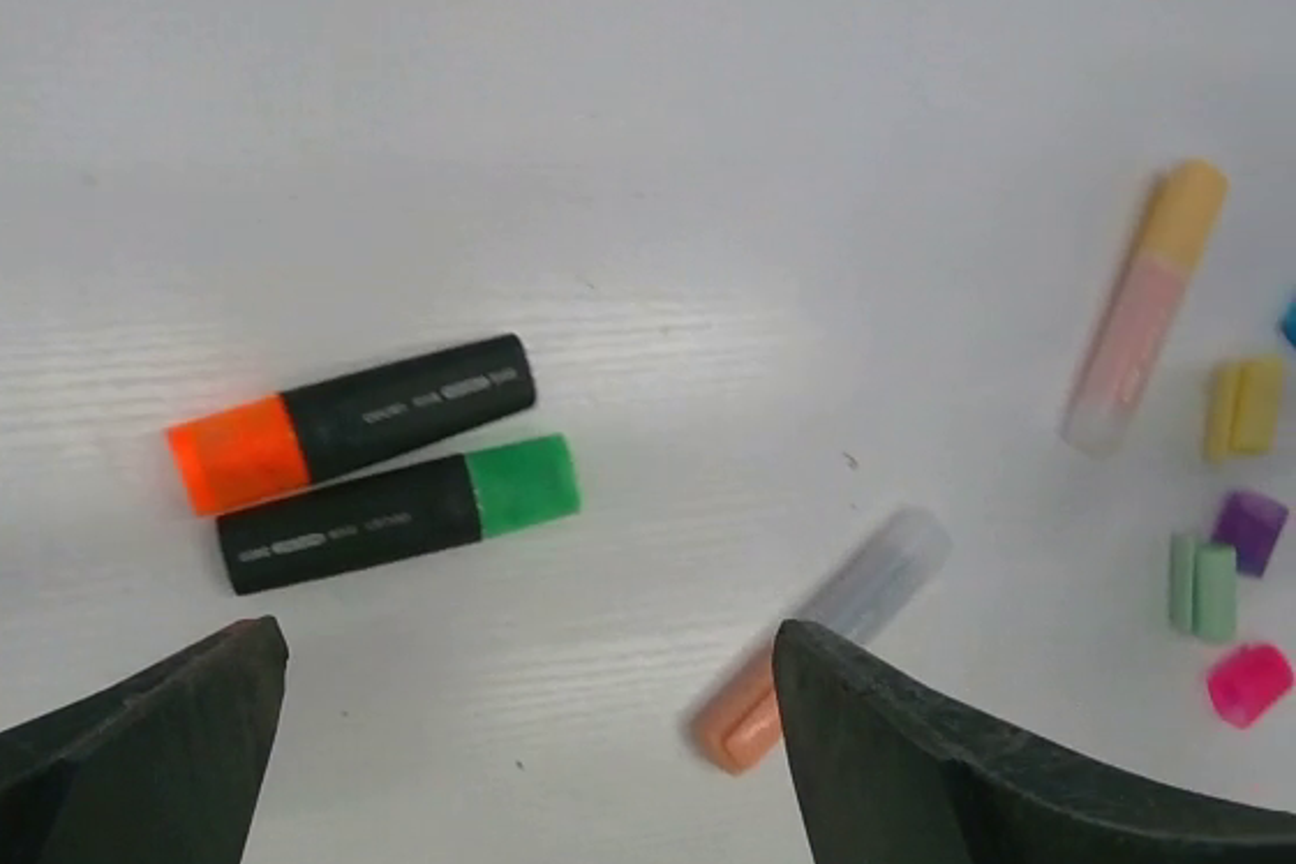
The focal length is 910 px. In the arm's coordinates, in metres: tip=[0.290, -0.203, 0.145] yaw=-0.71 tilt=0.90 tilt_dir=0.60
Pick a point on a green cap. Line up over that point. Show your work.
Green cap: at (523, 479)
Spot straight below the gripper: (407, 576)
Offset right in the image ~ 0.032 m
Offset up in the image ~ 0.029 m
Image right, in the arm's axes = (cos(yaw), sin(yaw)) = (cos(-0.71), sin(-0.71)) = (0.758, -0.652)
Image up, in the arm's axes = (-sin(yaw), cos(yaw)) = (0.652, 0.758)
Move = offset right * image right + offset up * image up = 0.032 * (0.758, -0.652) + 0.029 * (0.652, 0.758) = (0.043, 0.001) m
Goal = tip + move = (0.290, -0.203) + (0.043, 0.001) = (0.333, -0.202) m
Distance to move = sqrt(0.043**2 + 0.001**2) = 0.043 m
Lined up already (within 0.02 m)? 0.043 >= 0.02, so no
